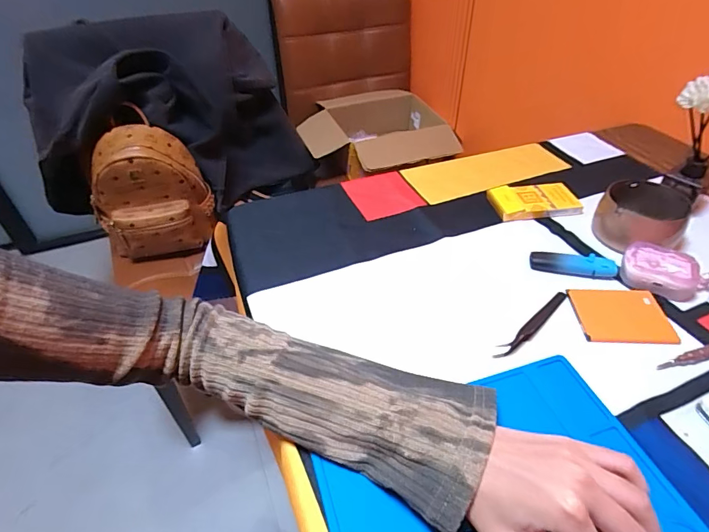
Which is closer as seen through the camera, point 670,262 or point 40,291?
point 40,291

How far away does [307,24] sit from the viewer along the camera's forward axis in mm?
1231

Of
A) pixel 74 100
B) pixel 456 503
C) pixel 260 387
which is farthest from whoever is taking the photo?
pixel 74 100

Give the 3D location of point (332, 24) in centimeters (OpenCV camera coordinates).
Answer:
(-6.5, -69.9, 124.2)

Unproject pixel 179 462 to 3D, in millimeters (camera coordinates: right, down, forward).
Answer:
(-438, 490, 1072)

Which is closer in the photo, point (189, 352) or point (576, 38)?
point (189, 352)

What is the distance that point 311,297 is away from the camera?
469mm

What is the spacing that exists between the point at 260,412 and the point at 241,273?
0.186m

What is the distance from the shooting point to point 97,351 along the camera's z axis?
287 mm

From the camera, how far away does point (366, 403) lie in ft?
0.978

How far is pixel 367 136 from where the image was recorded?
1232mm

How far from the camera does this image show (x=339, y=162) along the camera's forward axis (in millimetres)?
1134

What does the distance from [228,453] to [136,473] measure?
0.715 feet

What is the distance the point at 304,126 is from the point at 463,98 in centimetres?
76.9

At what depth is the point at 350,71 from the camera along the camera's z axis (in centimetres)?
133.6

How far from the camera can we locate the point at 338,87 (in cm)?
133.1

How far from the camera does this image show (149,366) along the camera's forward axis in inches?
12.70

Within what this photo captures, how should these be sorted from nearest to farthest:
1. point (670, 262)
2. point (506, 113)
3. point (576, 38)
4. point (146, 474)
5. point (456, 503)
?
point (456, 503) → point (670, 262) → point (146, 474) → point (576, 38) → point (506, 113)

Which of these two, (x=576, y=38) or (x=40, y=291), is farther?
(x=576, y=38)

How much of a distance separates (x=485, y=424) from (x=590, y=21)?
119.8 centimetres

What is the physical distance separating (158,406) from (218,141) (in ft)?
2.336

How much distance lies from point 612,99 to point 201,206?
1264mm

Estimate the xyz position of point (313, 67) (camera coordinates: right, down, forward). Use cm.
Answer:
(-12.7, -60.9, 131.4)
